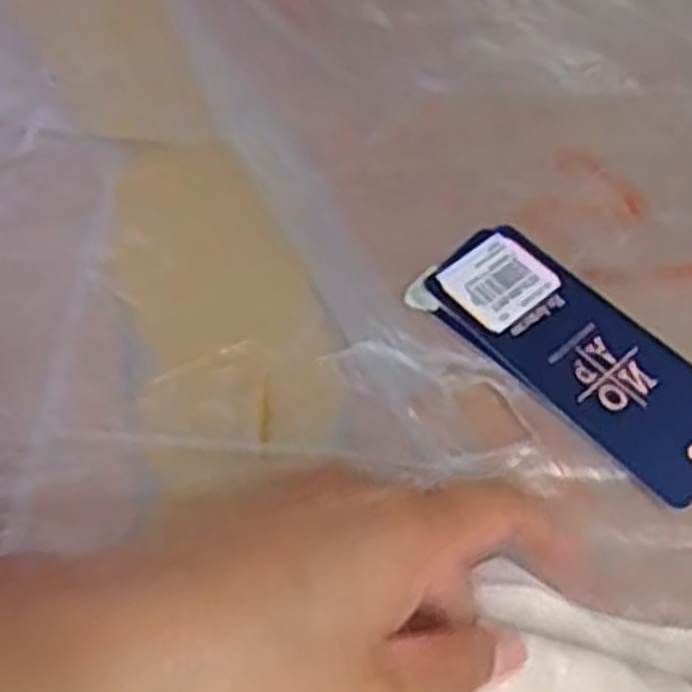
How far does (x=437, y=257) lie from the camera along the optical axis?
379 mm

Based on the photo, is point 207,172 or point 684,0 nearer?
point 207,172

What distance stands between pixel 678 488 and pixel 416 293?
0.11 m

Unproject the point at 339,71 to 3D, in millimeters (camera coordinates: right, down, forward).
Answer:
(-3, -113, 433)

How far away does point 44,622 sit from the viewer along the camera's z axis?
22.5 centimetres

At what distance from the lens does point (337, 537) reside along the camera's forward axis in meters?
0.24

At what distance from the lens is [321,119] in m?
0.41

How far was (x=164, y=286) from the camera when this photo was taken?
1.215 ft

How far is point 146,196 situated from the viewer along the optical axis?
0.39 meters

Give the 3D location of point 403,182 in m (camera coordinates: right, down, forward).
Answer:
(0.022, -0.062, 0.395)

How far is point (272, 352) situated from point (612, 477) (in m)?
0.12

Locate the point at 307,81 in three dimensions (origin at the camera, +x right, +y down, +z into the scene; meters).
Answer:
(-0.015, -0.107, 0.425)

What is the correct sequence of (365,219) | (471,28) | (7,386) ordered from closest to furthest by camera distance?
(7,386) → (365,219) → (471,28)

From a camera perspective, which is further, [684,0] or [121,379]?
[684,0]

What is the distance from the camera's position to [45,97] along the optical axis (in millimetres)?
412

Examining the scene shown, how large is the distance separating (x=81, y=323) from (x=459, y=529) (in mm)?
170

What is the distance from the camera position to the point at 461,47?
17.13 inches

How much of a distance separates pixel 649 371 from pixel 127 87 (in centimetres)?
22.9

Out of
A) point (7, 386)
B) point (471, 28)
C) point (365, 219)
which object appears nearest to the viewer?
point (7, 386)

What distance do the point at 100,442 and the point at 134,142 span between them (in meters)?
0.13

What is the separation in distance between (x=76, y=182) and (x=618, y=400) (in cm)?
21.1

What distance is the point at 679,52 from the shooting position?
42.7cm

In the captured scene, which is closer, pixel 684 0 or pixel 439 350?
pixel 439 350
